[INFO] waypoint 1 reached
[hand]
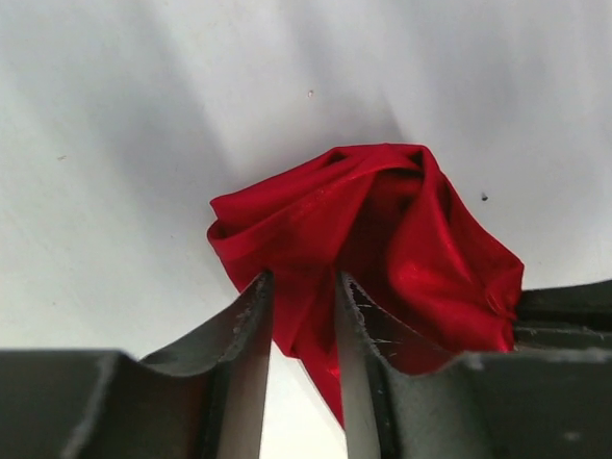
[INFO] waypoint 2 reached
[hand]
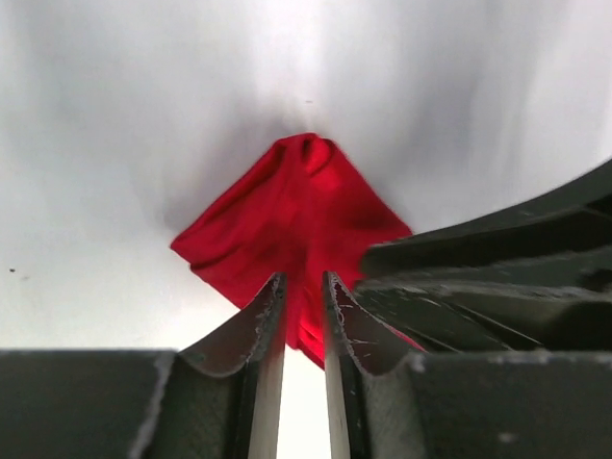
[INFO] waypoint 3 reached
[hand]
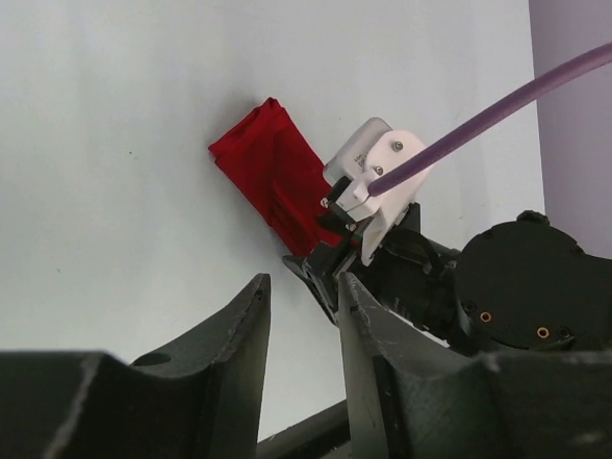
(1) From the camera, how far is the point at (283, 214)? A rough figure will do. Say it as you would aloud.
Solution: thirty-six centimetres
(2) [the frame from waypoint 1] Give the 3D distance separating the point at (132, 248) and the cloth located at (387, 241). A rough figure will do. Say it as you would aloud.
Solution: nine centimetres
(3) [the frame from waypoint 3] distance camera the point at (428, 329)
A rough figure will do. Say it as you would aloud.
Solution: twenty-six centimetres
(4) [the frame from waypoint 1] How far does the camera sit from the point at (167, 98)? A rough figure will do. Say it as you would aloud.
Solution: fourteen centimetres
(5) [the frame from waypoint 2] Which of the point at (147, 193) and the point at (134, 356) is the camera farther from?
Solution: the point at (147, 193)
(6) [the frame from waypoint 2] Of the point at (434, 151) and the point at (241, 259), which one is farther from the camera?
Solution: the point at (434, 151)
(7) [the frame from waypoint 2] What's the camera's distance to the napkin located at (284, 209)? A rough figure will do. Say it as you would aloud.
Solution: sixteen centimetres
